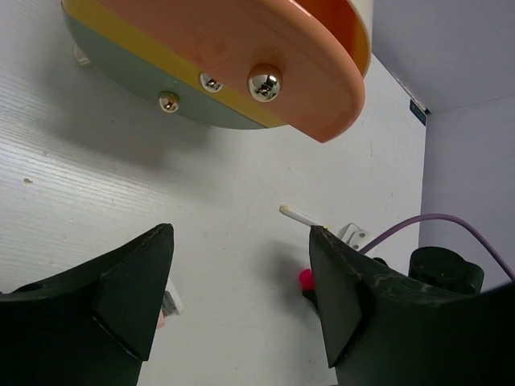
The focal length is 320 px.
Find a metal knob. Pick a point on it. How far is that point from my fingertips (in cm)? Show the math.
Where the fingertips would meet: pixel (240, 231), depth ~ 14.9 cm
Metal knob: pixel (265, 78), depth ~ 19.2 cm
Ahead = object depth - fingertip depth = 19.2 - 14.9 = 4.3 cm
Right of the fingertips ~ 1.4 cm
Down from the fingertips ~ -8.8 cm
Total distance = sqrt(ahead**2 + right**2 + down**2) = sqrt(4.3**2 + 1.4**2 + (-8.8)**2) = 9.9 cm
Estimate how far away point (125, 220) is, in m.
0.346
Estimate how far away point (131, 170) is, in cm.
35.3
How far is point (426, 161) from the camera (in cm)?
92.5
